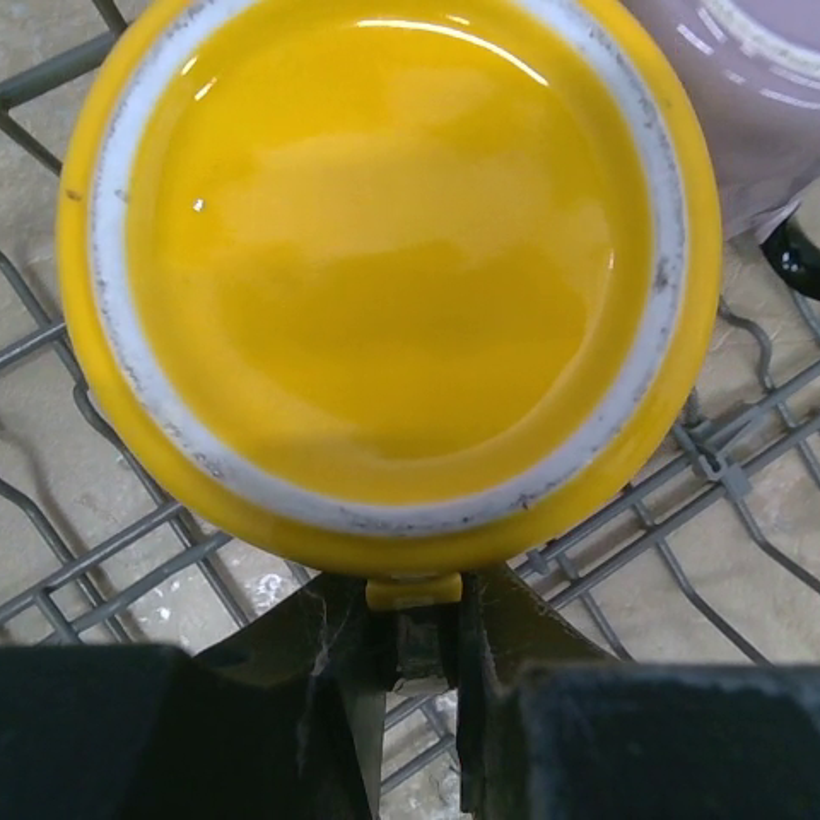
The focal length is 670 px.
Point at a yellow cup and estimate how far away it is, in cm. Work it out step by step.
Location: (393, 246)
Endpoints: (64, 290), (716, 290)
Size in the image = 716 - 64 = 652 px
Actual size ≈ 7.4 cm
Distance from the camera = focal length · actual size / size in the image = 670 · 7.4 / 652 = 7.6 cm
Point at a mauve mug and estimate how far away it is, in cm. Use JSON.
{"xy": [800, 86], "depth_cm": 11.5}
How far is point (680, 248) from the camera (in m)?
0.075
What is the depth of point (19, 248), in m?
0.181
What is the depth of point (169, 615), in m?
0.186
